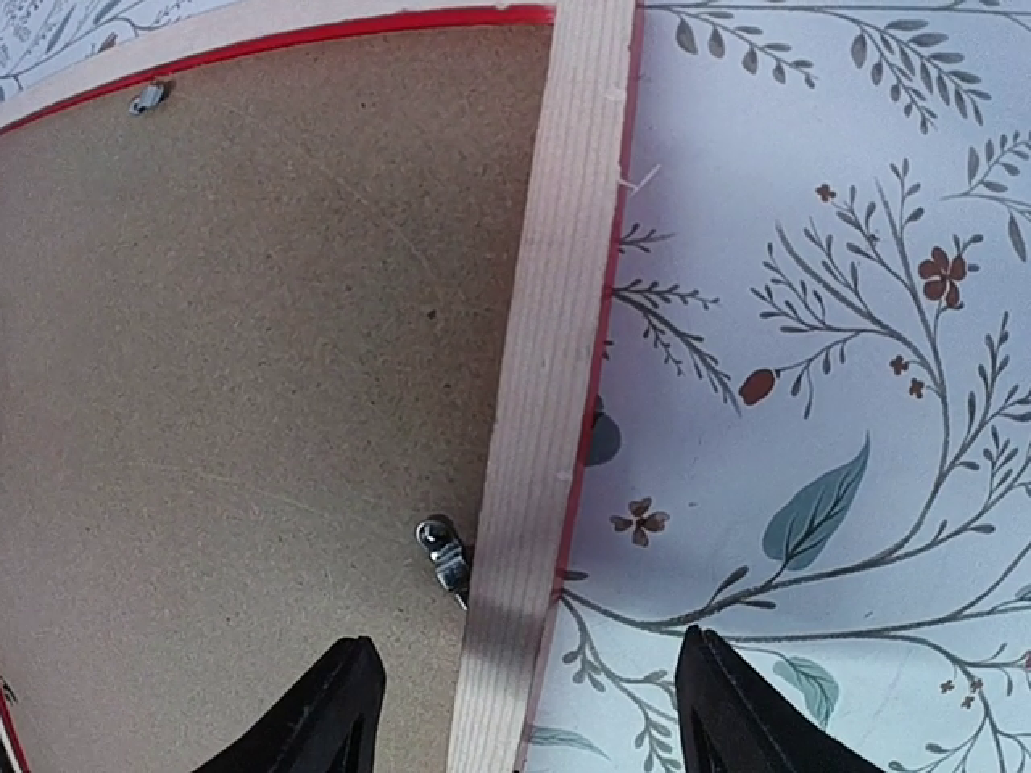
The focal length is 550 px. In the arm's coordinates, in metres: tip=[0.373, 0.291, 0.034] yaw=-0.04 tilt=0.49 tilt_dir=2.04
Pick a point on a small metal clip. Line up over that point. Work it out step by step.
Small metal clip: at (438, 538)
Going straight down, the gripper lands at: (544, 629)
Error right in the picture: about -0.024 m
Error up in the picture: about 0.019 m
Picture right, in the arm's axes = (cos(yaw), sin(yaw)) = (cos(-0.04), sin(-0.04)) = (0.999, -0.040)
Picture up, in the arm's axes = (-sin(yaw), cos(yaw)) = (0.040, 0.999)
Move = error right * picture right + error up * picture up = -0.024 * (0.999, -0.040) + 0.019 * (0.040, 0.999) = (-0.023, 0.020) m
Goal = tip + move = (0.373, 0.291) + (-0.023, 0.020) = (0.350, 0.311) m
Length of the move = sqrt((-0.023)^2 + 0.020^2) = 0.030 m
Lined up before the move (within 0.02 m)? 0.030 >= 0.02, so no
